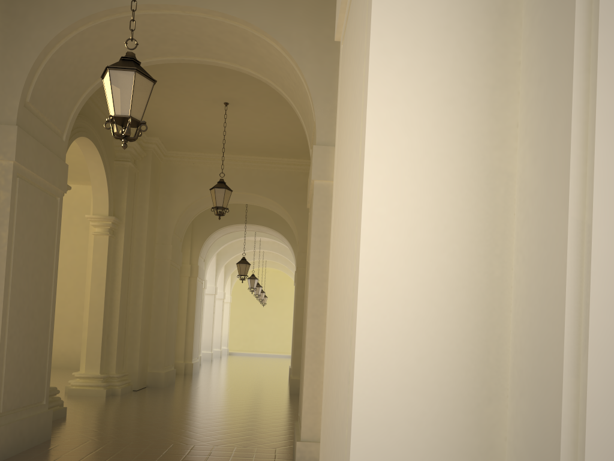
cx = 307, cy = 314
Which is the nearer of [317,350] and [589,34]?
[589,34]

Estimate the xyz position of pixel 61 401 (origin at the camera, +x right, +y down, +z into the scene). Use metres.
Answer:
(-4.39, 1.55, 9.38)

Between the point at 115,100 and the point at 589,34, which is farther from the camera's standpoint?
the point at 115,100

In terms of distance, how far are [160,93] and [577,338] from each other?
11.4 meters

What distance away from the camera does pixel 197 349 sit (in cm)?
2016

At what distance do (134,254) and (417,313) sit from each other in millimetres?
12945

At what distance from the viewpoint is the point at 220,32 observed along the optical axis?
22.6 ft

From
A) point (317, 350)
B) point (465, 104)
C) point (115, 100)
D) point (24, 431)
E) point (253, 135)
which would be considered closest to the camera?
point (465, 104)

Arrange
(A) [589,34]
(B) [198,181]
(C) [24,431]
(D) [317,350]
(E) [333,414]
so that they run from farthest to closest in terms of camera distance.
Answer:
1. (B) [198,181]
2. (C) [24,431]
3. (D) [317,350]
4. (E) [333,414]
5. (A) [589,34]

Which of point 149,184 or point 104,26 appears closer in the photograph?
point 104,26

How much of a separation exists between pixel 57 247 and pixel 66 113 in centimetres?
190

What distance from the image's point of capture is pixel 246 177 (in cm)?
1492

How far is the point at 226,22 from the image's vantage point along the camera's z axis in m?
6.62

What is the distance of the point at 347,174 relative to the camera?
2.43m

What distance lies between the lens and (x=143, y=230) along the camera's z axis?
13.8 meters

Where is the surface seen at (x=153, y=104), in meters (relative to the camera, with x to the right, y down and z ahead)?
(-3.40, -4.65, 11.62)

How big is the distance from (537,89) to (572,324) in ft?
2.68

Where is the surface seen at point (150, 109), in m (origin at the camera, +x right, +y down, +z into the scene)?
(-3.56, -4.64, 11.91)

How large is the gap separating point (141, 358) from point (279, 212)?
5.95 m

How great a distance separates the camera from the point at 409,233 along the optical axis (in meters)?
1.86

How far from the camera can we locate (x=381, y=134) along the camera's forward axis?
1869mm

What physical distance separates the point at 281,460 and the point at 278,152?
9695 millimetres

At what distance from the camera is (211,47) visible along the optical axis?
732 cm
